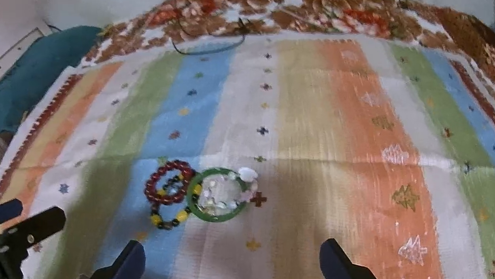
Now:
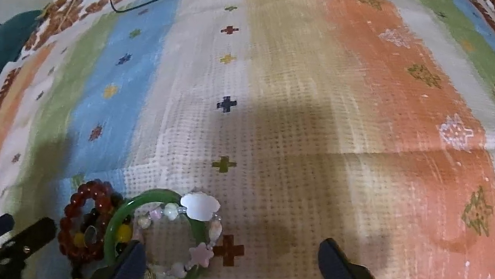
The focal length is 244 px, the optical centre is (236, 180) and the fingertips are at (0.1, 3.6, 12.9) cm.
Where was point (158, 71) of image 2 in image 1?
[220, 106]
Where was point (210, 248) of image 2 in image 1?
[250, 195]
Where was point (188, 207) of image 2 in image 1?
[241, 173]
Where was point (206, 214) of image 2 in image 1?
[250, 178]
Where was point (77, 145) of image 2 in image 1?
[158, 141]
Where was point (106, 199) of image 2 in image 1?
[189, 170]
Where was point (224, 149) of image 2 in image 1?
[260, 152]
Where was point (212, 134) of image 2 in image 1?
[254, 145]
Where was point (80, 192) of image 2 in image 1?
[166, 165]
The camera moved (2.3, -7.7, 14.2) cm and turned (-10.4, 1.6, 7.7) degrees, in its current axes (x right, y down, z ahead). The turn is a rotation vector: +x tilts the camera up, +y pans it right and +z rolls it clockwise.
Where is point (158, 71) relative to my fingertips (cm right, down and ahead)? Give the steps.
Same point in image 1: (220, 106)
Lens distortion: too large to triangulate
Depth by eye ≈ 23.2 cm
Right of the camera ≈ -8.2 cm
Down from the camera ≈ -11.6 cm
Offset = (right, down, depth) - fingertips = (-8.2, -11.6, 23.2) - (0.1, 3.6, 12.9) = (-8.3, -15.2, 10.3) cm
Is that point where the fingertips would close? no
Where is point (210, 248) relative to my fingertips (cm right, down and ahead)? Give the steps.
Same point in image 1: (250, 195)
Lens distortion: small
Corrected for the turn = (250, 195) rotated by (10.4, -1.6, -7.7) degrees = (242, 149)
Shift in y = 149 - 248 = -99 px
Pixels from centre = 149 - 180 = -31 px
Depth = (focal length · move down - pixels from centre · move ahead) / shift = (244 · (-7.7) - (-31) · 14.2) / (-99) = (-1878.8 - (-440.2)) / (-99) = -1438.6 / (-99) = 14.5 cm
Right of the camera = (x - centre x) · depth / focal length = (210 - 236) · 14.5 / 244 = -1.5 cm
Down from the camera = (y - centre y) · depth / focal length = (248 - 180) · 14.5 / 244 = 4.0 cm
Offset = (right, down, depth) - fingertips = (-1.5, 4.0, 14.5) - (0.1, 3.6, 12.9) = (-1.6, 0.4, 1.6) cm
Is that point where the fingertips would close? maybe
